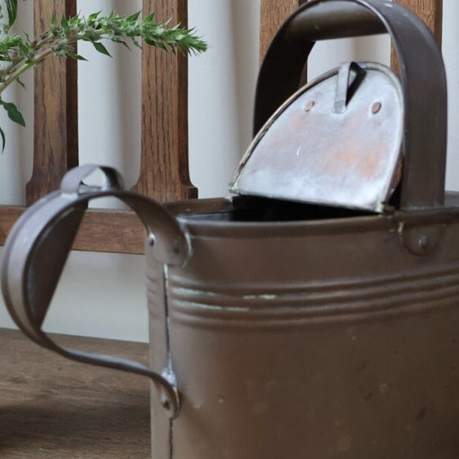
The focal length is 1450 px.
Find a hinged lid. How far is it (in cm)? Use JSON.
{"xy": [330, 141], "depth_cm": 73.5}
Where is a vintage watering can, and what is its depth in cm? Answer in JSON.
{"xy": [318, 326], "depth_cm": 68.6}
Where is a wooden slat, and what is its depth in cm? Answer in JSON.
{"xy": [154, 60], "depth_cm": 111.6}
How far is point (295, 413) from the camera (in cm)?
68.7
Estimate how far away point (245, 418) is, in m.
0.68
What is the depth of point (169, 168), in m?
1.12
